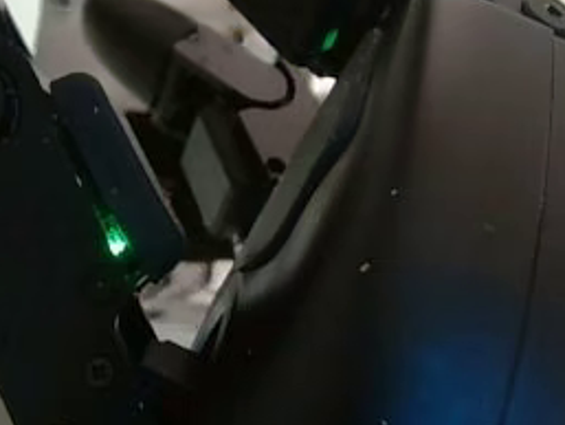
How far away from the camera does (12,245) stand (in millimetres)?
71

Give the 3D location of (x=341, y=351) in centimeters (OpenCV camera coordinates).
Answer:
(0.5, 1.2, 6.0)

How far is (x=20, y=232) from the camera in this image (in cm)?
7.1

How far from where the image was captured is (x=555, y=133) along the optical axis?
74mm

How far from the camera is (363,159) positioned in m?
0.068

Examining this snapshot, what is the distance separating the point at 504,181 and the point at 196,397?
39 mm

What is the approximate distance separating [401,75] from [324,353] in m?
0.031

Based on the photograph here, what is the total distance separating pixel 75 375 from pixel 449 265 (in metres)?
0.040

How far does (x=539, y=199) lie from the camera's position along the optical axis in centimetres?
6.9

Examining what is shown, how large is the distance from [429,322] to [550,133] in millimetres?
27

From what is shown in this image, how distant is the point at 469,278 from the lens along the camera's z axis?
0.063 meters

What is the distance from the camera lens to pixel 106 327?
0.236 ft

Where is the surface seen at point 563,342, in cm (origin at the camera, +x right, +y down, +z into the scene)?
(2.5, 1.1, 6.4)

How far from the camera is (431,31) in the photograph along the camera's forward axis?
75 millimetres

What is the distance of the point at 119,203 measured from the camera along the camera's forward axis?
0.250ft

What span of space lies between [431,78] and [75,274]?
0.144 feet

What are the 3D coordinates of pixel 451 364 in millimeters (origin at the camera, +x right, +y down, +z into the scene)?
(14, 13, 60)
